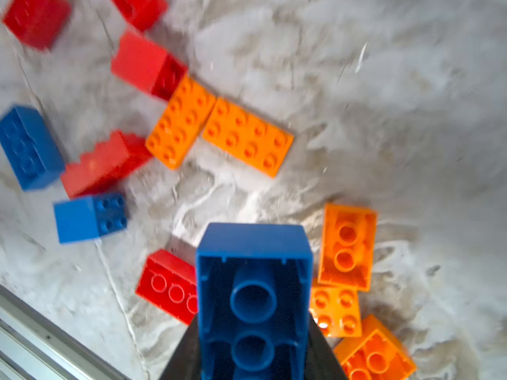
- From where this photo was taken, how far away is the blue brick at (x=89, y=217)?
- 20.0 centimeters.
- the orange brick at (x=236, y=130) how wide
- 3.2 centimeters.
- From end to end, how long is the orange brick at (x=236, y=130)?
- 6.3 centimeters.
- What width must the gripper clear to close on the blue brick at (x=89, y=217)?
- 3.1 centimeters.
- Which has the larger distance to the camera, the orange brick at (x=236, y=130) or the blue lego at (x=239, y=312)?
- The orange brick.
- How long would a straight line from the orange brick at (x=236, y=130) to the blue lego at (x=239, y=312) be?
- 13.8 centimeters.
